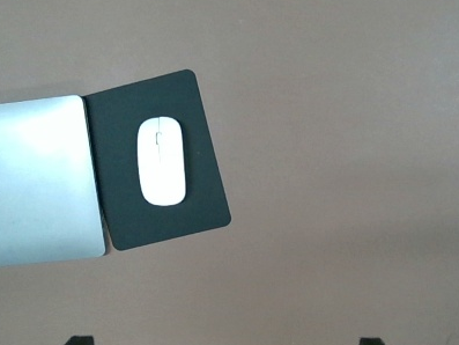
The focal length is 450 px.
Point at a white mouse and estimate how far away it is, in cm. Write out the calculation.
Position in the image: (160, 133)
Endpoints: (158, 117), (163, 205)
Span in pixels = √((163 − 158)² + (205 − 117)²) = 88 px
Physical span ≈ 11.2 cm
Depth = focal length × physical span / span in pixels = 450 × 11.2 / 88 = 57.3 cm
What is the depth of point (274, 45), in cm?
56.7
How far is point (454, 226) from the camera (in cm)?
59.1
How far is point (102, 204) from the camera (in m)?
0.593
